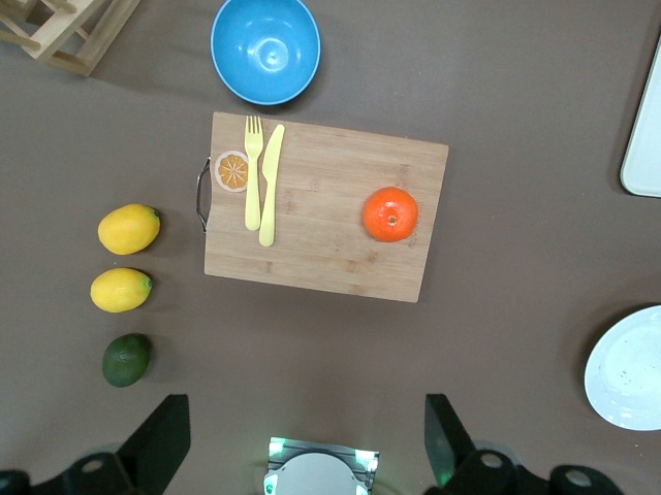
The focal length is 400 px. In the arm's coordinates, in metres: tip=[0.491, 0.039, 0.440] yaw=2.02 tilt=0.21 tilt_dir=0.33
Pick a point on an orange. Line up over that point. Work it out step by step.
Orange: at (390, 208)
Going straight down, the gripper lands at: (333, 207)
Gap right in the image ≈ 0.076 m
Gap up in the image ≈ 0.008 m
Image right, in the arm's axes = (cos(yaw), sin(yaw)) = (cos(2.02), sin(2.02)) = (-0.434, 0.901)
Image up, in the arm's axes = (-sin(yaw), cos(yaw)) = (-0.901, -0.434)
Move = gap right × image right + gap up × image up = 0.076 × (-0.434, 0.901) + 0.008 × (-0.901, -0.434) = (-0.040, 0.065) m
Goal = tip + move = (0.491, 0.039) + (-0.040, 0.065) = (0.451, 0.104) m
Distance to move = √((-0.040)² + 0.065²) = 0.076 m
Already lined up (within 0.02 m)? 0.076 ≥ 0.02, so no
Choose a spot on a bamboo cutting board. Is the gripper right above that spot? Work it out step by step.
Bamboo cutting board: at (332, 169)
Going straight down, the gripper lands at: (333, 207)
Gap right in the image ≈ -0.002 m
Gap up in the image ≈ 0.054 m
Image right, in the arm's axes = (cos(yaw), sin(yaw)) = (cos(2.02), sin(2.02)) = (-0.434, 0.901)
Image up, in the arm's axes = (-sin(yaw), cos(yaw)) = (-0.901, -0.434)
Move = gap right × image right + gap up × image up = -0.002 × (-0.434, 0.901) + 0.054 × (-0.901, -0.434) = (-0.048, -0.025) m
Goal = tip + move = (0.491, 0.039) + (-0.048, -0.025) = (0.443, 0.014) m
Distance to move = √((-0.048)² + (-0.025)²) = 0.054 m
Lined up (within 0.02 m)? 0.054 ≥ 0.02, so no
